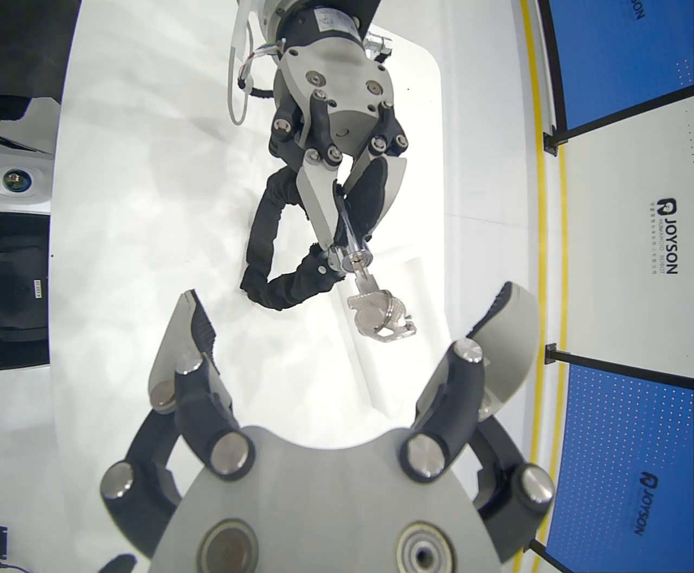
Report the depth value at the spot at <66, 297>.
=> 29 cm.
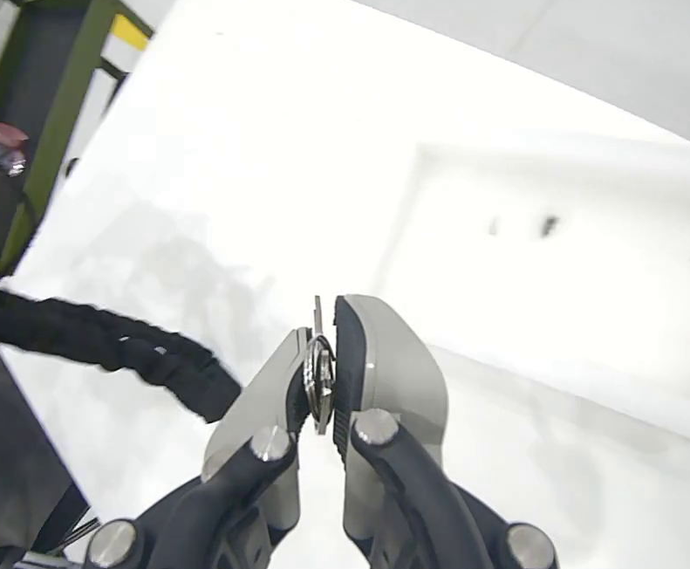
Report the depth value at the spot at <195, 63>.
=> 51 cm.
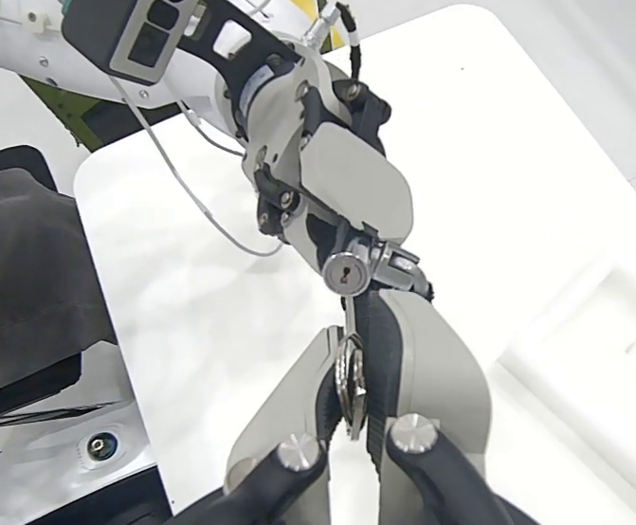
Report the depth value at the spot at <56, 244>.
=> 58 cm.
